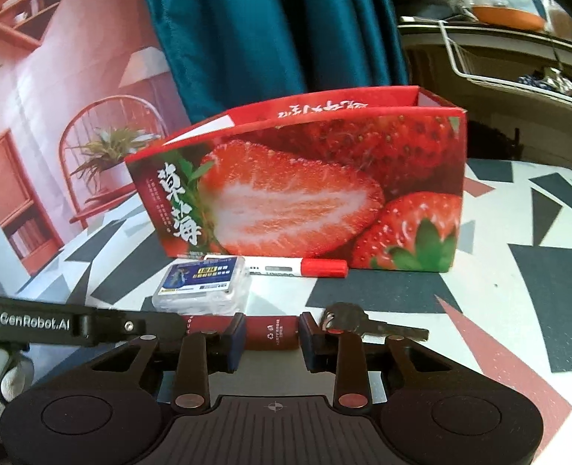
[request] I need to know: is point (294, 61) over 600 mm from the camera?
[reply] no
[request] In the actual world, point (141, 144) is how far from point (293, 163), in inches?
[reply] I get 35.2 in.
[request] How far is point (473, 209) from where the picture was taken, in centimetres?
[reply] Close to 26.6 cm.
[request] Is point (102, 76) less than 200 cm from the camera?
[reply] yes
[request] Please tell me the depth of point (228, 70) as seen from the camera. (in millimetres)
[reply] That's 443 mm.
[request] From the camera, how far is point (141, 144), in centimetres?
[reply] 86.6 cm, roughly.
